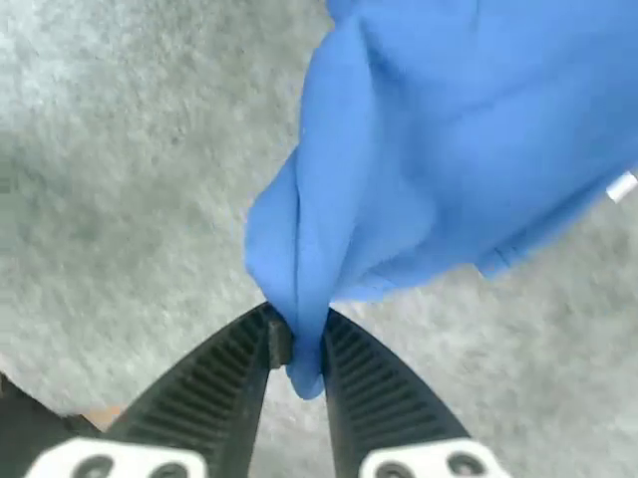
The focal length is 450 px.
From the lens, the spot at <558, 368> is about 26 cm away.
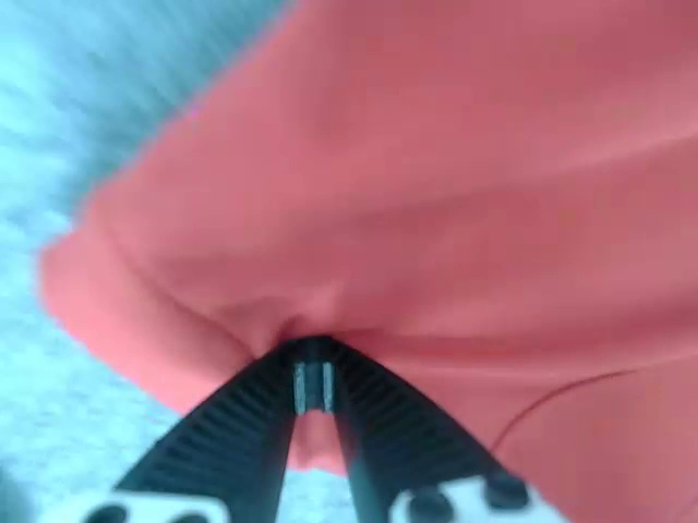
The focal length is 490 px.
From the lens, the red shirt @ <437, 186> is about 11 cm away.
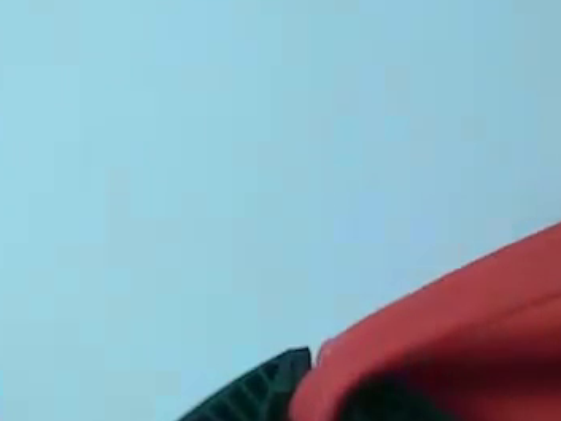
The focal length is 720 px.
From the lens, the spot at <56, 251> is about 56 cm away.
